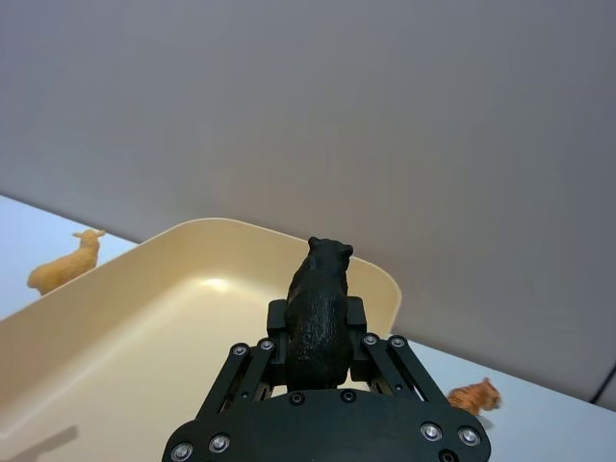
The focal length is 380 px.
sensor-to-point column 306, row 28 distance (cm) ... 30.1
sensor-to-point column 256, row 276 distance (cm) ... 43.1
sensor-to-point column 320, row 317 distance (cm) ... 15.0
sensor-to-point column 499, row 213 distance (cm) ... 31.3
